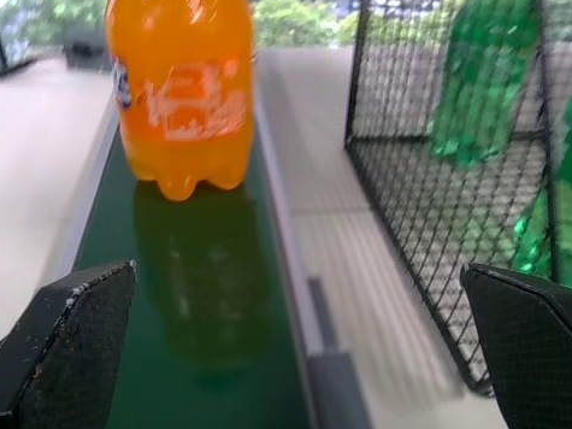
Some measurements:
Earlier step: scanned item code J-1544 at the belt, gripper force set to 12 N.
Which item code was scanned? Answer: The scanned item code was J-1544.
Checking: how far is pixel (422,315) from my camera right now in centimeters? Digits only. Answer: 25.8
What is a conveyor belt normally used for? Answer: Moving items along
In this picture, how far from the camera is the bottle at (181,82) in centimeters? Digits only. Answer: 20.0
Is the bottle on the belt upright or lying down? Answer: The bottle on the belt is standing upright.
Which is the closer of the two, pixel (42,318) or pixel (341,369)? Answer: pixel (42,318)
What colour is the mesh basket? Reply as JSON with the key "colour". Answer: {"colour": "black"}
